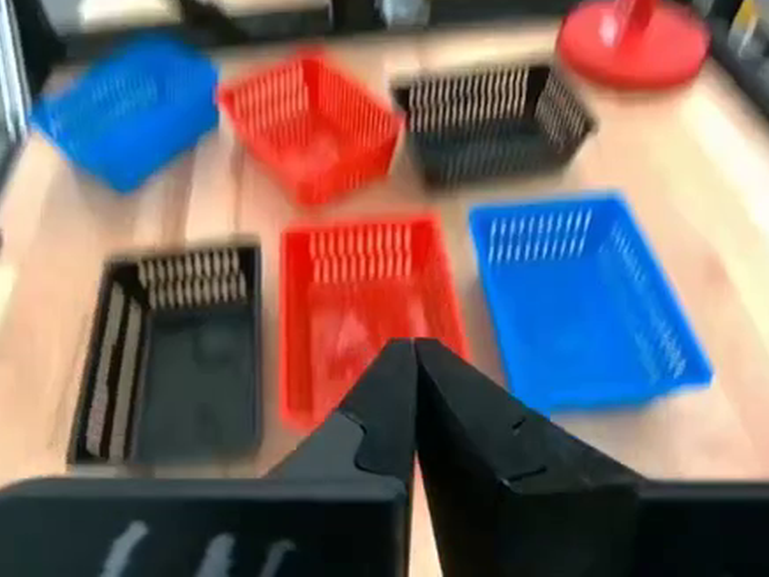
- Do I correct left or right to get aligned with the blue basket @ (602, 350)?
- Right
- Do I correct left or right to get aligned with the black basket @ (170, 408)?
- Left
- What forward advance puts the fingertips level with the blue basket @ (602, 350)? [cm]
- 24.9 cm
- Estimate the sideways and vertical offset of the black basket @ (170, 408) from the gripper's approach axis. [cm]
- Left by 13.5 cm, then down by 17.0 cm
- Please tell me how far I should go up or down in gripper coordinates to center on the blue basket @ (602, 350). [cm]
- Down by 13.9 cm
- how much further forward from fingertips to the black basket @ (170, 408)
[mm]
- 226 mm
